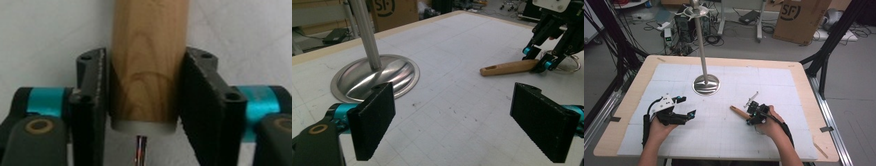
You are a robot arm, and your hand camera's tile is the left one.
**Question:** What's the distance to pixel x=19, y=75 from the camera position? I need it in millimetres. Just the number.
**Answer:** 108

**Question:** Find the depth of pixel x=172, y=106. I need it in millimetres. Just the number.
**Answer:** 90

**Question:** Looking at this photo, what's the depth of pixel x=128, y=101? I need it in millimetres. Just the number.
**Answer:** 88

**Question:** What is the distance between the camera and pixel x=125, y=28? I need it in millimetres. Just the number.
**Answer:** 88

